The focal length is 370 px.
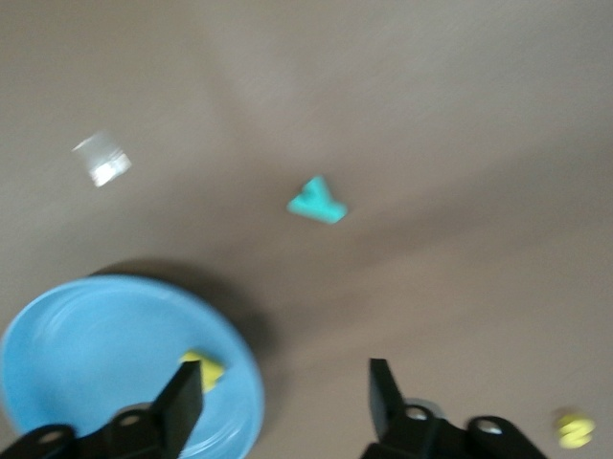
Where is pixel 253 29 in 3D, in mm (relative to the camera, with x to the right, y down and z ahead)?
(-34, -124, 223)

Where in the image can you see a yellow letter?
(207, 368)

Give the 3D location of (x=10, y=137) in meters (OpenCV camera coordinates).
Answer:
(-0.201, -0.065, 0.247)

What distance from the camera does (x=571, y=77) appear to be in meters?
0.225

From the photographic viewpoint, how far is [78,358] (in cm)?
29.1

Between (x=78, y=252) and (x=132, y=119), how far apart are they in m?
0.108

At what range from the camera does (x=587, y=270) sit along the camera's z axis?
0.260 m

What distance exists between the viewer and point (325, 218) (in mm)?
256

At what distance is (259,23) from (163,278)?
7.30 inches

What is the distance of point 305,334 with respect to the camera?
283 mm

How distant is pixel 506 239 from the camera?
0.840ft

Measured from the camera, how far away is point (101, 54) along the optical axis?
0.230 meters

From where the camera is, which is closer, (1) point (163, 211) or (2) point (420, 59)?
(2) point (420, 59)

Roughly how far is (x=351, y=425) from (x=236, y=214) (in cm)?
20.0

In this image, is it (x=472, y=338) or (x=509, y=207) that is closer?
(x=509, y=207)

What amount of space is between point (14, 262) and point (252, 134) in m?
0.205

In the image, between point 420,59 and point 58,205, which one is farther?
point 58,205

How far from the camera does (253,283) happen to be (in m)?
0.272
